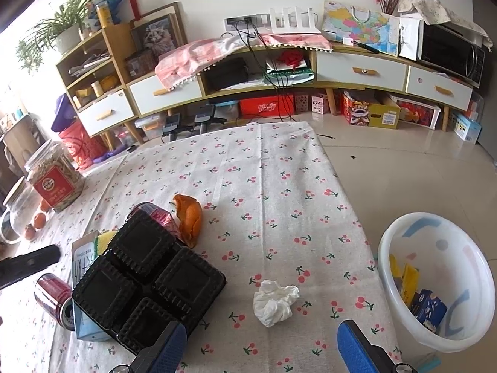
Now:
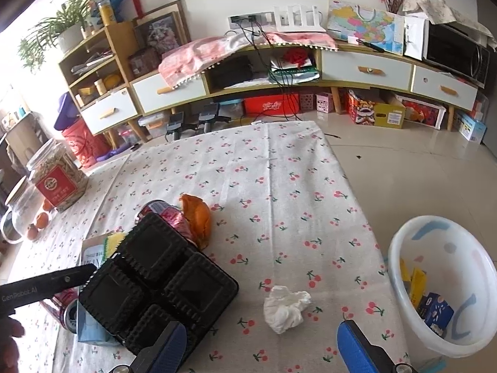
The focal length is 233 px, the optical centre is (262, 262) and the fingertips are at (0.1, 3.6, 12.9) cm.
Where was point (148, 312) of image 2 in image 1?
[139, 305]
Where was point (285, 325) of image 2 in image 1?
[274, 319]
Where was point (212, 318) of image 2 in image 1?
[201, 310]
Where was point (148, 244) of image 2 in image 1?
[138, 240]
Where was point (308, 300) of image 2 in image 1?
[297, 294]
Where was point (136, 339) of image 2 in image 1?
[128, 332]
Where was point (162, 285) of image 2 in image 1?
[152, 279]
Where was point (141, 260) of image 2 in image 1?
[132, 255]
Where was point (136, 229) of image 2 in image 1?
[127, 226]
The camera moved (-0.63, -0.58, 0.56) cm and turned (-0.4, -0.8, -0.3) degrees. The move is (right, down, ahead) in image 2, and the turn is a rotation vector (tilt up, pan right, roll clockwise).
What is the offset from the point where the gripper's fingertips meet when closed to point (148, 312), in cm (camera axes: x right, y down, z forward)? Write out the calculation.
Match in image 1: (139, 305)
Lens distortion: noticeable, but triangulation still works here
With the camera's turn undone = (139, 305) rotated by (0.4, 0.8, 0.3) degrees = (143, 302)
Shift in y = 302 - 312 = -10 px
Pixels from centre = 302 - 262 = 40 px
Depth = (focal length * move down - pixels from centre * move ahead) / shift = (233 * (-0.58) - 40 * 0.56) / (-10) = (-135.14 - 22.4) / (-10) = -157.54 / (-10) = 15.8 cm
Right of the camera: about -8.7 cm
Down from the camera: about 3.8 cm
From the fingertips = (right, down, depth) - fingertips = (-8.7, 3.8, 15.8) - (0.1, 3.6, 12.9) = (-8.8, 0.2, 2.9) cm
Would the fingertips close on that exact spot? no
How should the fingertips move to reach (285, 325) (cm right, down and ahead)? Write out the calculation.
Match in image 1: (274, 319)
Lens distortion: small
With the camera's turn undone = (274, 319) rotated by (0.4, 0.8, 0.3) degrees = (277, 317)
Shift in x = 277 - 285 = -8 px, too small to triangulate
Estimated depth: about 18.5 cm
Right of the camera: about 1.9 cm
Down from the camera: about 5.2 cm
From the fingertips = (right, down, depth) - fingertips = (1.9, 5.2, 18.5) - (0.1, 3.6, 12.9) = (1.8, 1.6, 5.6) cm
Would the fingertips close on that exact spot? no
